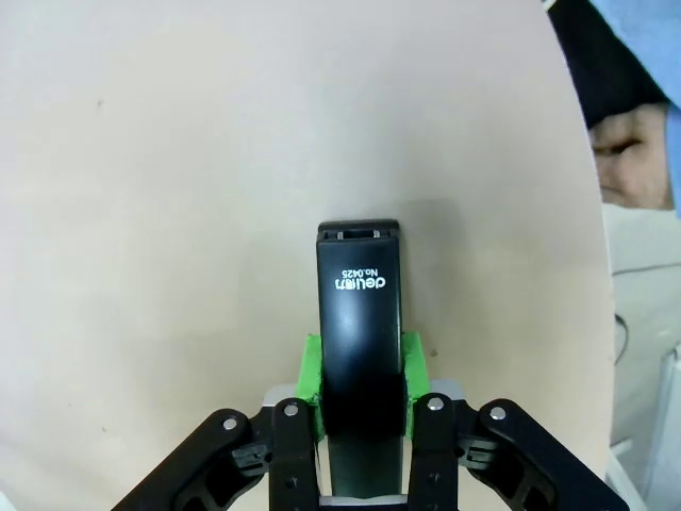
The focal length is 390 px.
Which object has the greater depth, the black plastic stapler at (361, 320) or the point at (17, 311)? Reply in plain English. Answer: The point at (17, 311) is more distant.
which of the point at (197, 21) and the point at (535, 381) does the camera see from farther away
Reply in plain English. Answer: That's the point at (535, 381).
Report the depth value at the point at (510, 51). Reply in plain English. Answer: The point at (510, 51) sits about 0.135 meters away.
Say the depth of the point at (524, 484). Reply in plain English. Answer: Maybe 0.079 meters.
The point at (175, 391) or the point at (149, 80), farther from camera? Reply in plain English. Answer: Looks like the point at (175, 391).
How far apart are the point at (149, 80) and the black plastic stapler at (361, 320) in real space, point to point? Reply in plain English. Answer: Somewhere around 0.139 meters.
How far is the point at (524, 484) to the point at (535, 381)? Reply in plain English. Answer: Looks like 0.106 meters.
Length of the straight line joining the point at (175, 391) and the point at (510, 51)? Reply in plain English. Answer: Roughly 0.229 meters in a straight line.
